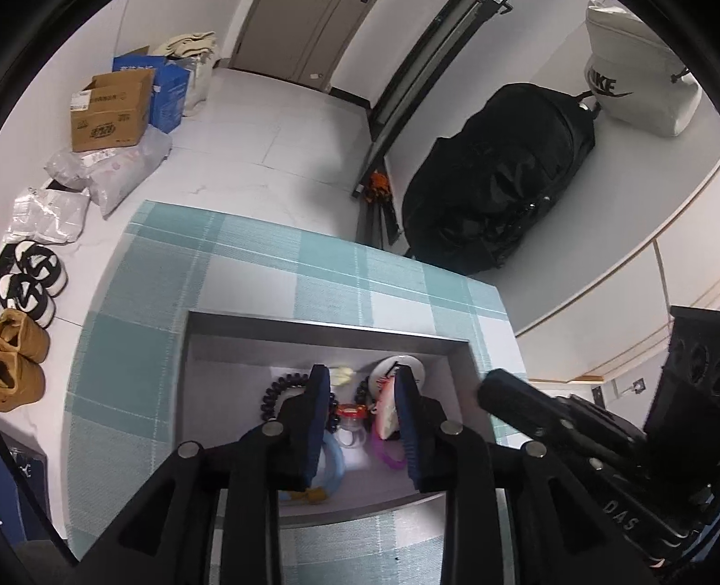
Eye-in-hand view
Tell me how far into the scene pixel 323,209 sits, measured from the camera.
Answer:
974 millimeters.
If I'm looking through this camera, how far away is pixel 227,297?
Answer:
191 millimeters.
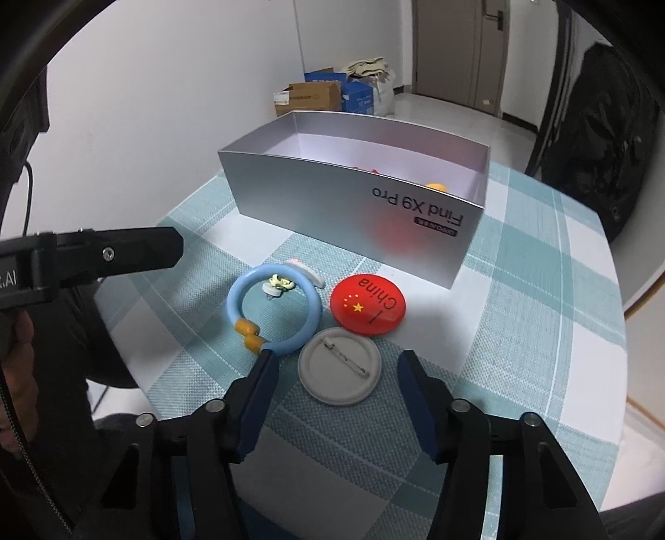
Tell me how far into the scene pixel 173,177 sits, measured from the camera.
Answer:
758 millimeters.
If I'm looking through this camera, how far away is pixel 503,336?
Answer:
125 millimeters.
